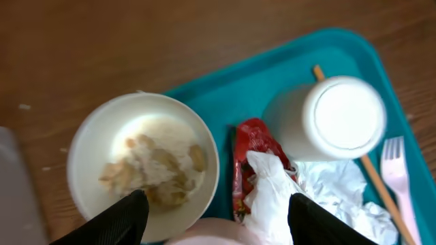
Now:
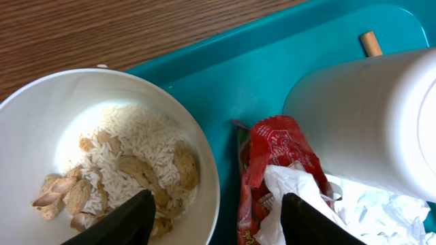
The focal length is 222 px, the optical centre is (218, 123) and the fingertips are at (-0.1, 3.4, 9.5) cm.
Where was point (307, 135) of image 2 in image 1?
[274, 131]
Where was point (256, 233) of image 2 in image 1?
[244, 198]
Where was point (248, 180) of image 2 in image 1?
[236, 160]
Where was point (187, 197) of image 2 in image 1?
[198, 178]
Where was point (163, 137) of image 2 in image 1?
[183, 137]
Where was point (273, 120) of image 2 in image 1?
[250, 121]
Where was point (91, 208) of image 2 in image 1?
[135, 184]
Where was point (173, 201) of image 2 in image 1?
[189, 181]
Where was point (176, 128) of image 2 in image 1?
[191, 131]
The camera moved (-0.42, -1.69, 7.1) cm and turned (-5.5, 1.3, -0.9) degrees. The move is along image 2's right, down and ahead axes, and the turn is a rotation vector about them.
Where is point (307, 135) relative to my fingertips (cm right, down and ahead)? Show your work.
Match in image 1: (274, 131)
Lens distortion: small
With the camera's turn undone = (274, 131) rotated by (5.5, -1.3, 0.9) degrees = (269, 111)
Disparity in x = 269 - 307 = -38 px
Pixels from centre = 269 - 218 = 51 px
Depth = (focal length · move right - pixels from centre · move ahead) / disparity = (222 · (-0.42) - 51 · 7.1) / (-38) = (-93.24 - 362.1) / (-38) = -455.34 / (-38) = 12.0 cm
Right of the camera = (x - centre x) · depth / focal length = (307 - 218) · 12.0 / 222 = 4.8 cm
Down from the camera = (y - centre y) · depth / focal length = (135 - 123) · 12.0 / 222 = 0.6 cm
Offset = (right, down, depth) - fingertips = (4.8, 0.6, 12.0) - (-0.1, 3.4, 9.5) = (4.9, -2.8, 2.5) cm
Would the fingertips close on that exact spot? no
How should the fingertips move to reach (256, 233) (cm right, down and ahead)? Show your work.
Match in image 1: (244, 198)
Lens distortion: small
With the camera's turn undone = (244, 198) rotated by (5.5, -1.3, 0.9) degrees = (237, 175)
Disparity in y = 175 - 233 = -58 px
Pixels from centre = 175 - 123 = 52 px
Depth = (focal length · move down - pixels from centre · move ahead) / disparity = (222 · (-1.69) - 52 · 7.1) / (-58) = (-375.18 - 369.2) / (-58) = -744.38 / (-58) = 12.8 cm
Right of the camera = (x - centre x) · depth / focal length = (256 - 218) · 12.8 / 222 = 2.2 cm
Down from the camera = (y - centre y) · depth / focal length = (233 - 123) · 12.8 / 222 = 6.3 cm
Offset = (right, down, depth) - fingertips = (2.2, 6.3, 12.8) - (-0.1, 3.4, 9.5) = (2.3, 2.9, 3.3) cm
Would the fingertips close on that exact spot? no
